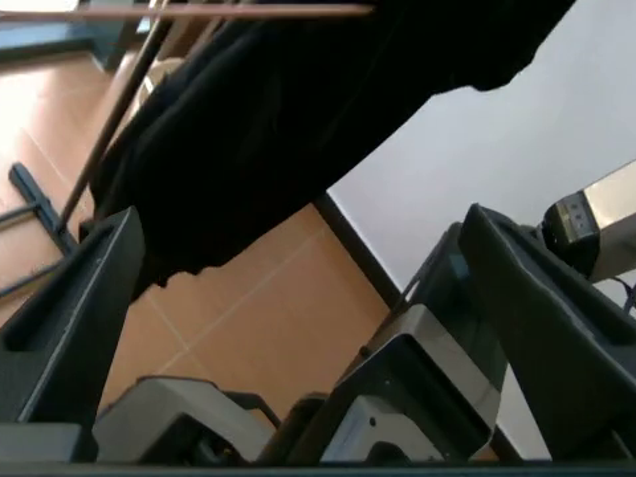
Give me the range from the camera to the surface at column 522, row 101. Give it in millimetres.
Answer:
1257 mm
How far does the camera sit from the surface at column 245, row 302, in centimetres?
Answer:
134 cm
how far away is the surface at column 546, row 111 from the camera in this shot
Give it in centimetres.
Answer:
125 cm
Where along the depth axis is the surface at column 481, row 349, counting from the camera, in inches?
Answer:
20 in
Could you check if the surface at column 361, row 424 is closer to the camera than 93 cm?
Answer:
yes
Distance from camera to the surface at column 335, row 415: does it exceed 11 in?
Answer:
yes
